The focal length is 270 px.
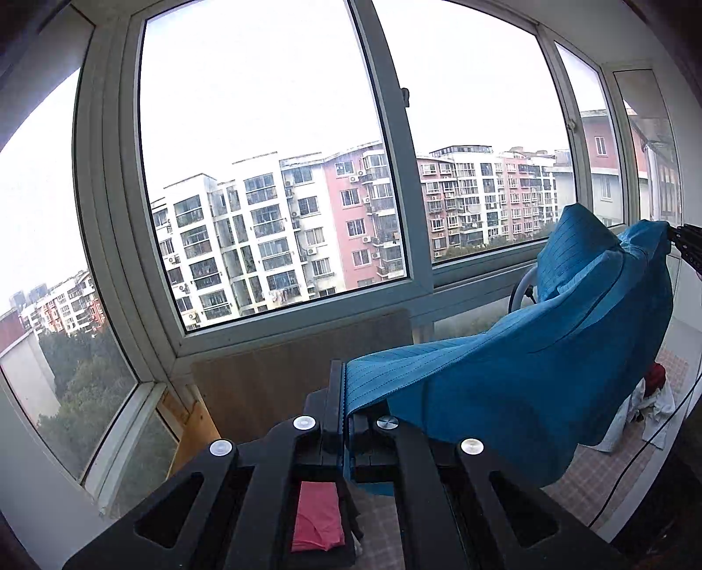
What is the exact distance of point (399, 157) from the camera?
0.525m

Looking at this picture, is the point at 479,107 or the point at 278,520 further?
the point at 479,107

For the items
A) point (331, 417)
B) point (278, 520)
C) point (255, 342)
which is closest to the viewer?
point (278, 520)

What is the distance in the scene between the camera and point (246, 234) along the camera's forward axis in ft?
1.804

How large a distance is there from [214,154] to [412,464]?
23.50 inches

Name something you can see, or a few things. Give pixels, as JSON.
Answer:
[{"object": "blue garment", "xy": [504, 376]}]

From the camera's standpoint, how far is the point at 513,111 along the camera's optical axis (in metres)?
0.582

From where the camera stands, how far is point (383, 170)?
1.805ft

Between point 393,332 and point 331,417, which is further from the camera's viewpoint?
point 393,332

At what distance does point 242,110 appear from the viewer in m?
0.426

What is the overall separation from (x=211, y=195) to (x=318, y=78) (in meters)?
0.342

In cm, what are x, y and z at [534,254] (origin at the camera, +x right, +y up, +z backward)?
(65.4, 13.8, -77.7)

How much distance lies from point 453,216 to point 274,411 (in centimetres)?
70.3

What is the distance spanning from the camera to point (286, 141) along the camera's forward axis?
48.3cm

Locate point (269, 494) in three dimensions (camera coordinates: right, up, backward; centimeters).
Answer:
(-1.9, -4.8, -5.0)

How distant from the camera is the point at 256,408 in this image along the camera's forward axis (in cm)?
61.5

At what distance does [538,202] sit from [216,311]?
1.054 meters

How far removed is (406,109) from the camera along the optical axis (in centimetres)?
52.1
